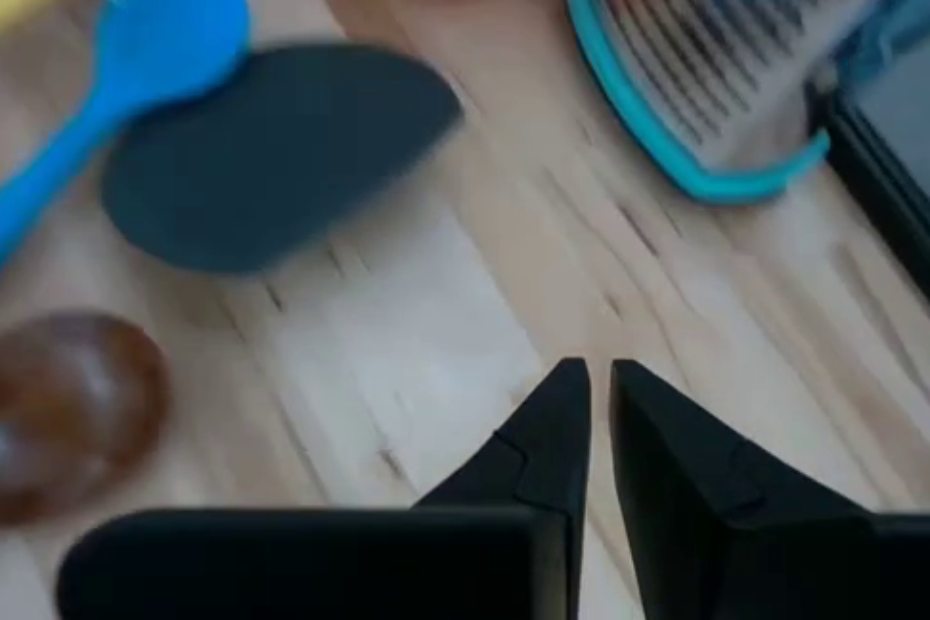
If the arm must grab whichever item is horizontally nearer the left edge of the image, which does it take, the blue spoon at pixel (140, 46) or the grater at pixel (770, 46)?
The blue spoon
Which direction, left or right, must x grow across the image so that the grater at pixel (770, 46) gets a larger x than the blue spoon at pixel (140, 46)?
Right
